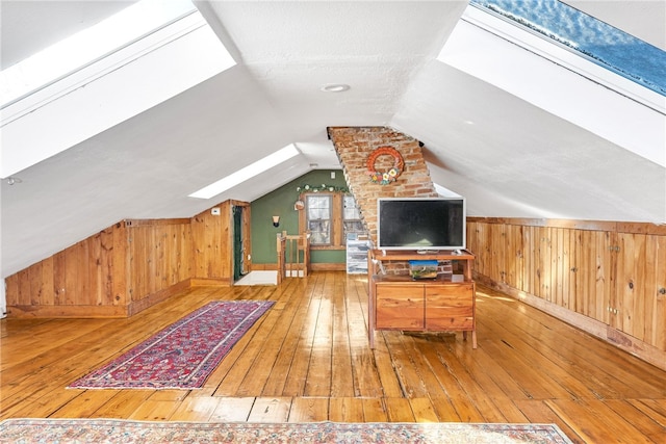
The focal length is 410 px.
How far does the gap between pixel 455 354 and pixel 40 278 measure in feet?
16.0

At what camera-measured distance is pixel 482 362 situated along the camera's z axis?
3.39 meters

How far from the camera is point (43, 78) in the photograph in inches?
83.5

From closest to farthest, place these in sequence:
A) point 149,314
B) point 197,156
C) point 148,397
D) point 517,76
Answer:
point 517,76 < point 148,397 < point 197,156 < point 149,314

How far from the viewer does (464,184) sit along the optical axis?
552 cm

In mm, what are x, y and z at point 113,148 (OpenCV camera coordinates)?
(-1550, -523, 2875)

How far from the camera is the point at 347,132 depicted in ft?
15.0

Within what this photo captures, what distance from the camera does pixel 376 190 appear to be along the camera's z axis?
176 inches

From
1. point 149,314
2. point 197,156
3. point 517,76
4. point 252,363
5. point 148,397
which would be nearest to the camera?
point 517,76

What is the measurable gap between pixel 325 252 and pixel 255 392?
21.0 feet

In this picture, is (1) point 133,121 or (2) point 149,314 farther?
(2) point 149,314

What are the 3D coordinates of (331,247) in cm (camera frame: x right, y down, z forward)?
(-4, 59, 918)

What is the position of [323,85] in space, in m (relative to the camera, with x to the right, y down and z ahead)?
(-0.07, -1.02, 3.05)

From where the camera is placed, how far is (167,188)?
4625 mm

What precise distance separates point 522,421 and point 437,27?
2310 mm

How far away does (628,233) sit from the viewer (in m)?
3.62

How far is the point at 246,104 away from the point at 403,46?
56.1 inches

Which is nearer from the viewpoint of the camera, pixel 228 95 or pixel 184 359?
pixel 228 95

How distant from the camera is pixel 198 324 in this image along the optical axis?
4.58 m

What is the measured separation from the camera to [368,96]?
335cm

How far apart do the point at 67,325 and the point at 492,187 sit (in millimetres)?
5124

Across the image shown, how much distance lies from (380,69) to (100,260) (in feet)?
13.6
